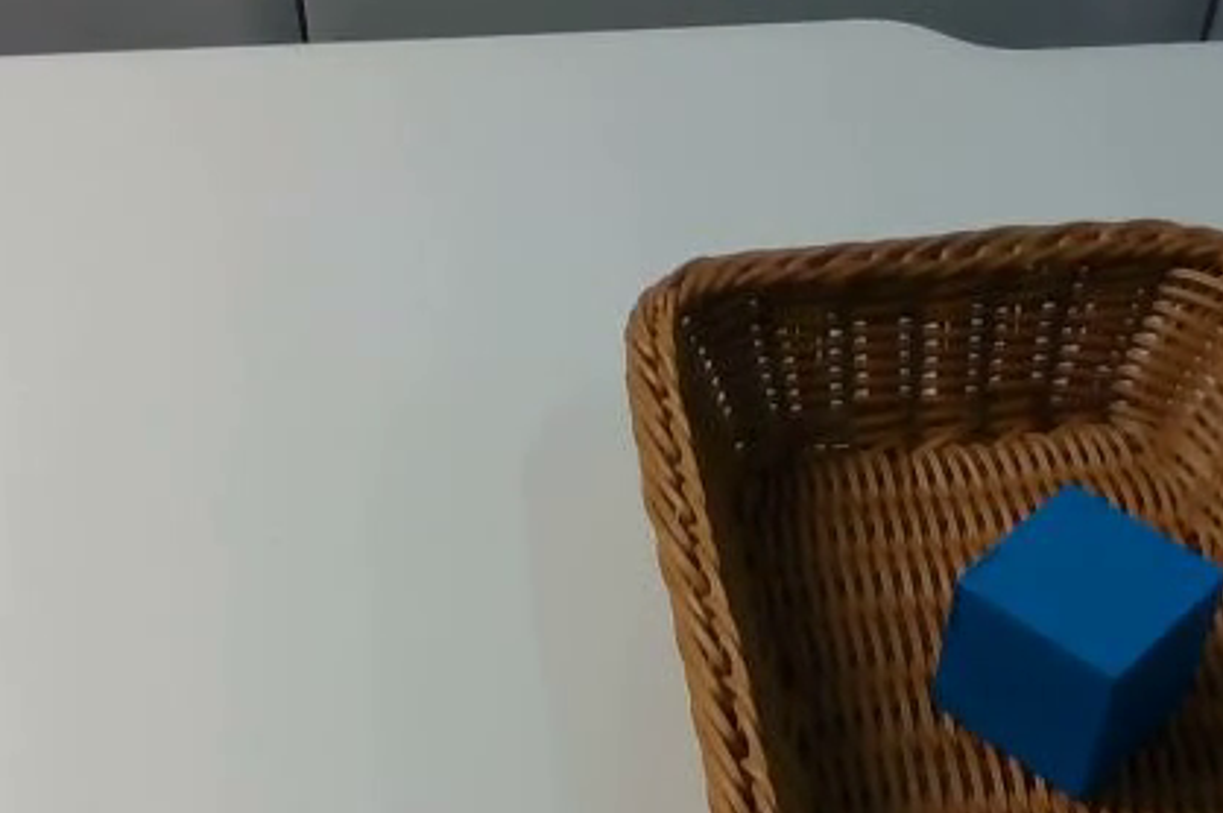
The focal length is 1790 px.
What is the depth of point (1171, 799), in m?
0.48
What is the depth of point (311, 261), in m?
0.66
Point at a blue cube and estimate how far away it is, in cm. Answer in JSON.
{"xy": [1078, 638], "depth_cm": 44.5}
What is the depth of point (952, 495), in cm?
55.6
